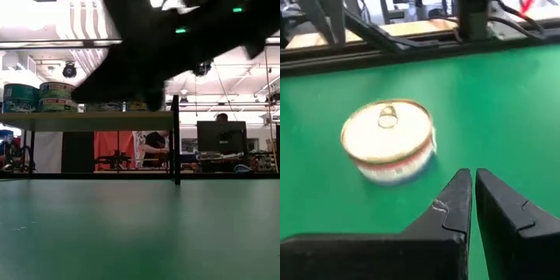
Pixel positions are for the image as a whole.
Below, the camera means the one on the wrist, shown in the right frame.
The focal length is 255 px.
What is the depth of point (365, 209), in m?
0.226
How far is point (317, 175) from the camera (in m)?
0.258
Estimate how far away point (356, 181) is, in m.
0.249
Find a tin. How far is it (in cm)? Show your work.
Location: (389, 138)
Opposite edges: (355, 164), (427, 113)
Apparent size = √((427 − 355)² + (164 − 113)²) = 88 px
Actual size ≈ 8.0 cm
Distance from the camera = focal length × actual size ÷ apparent size = 255 × 8.0 ÷ 88 = 23.2 cm
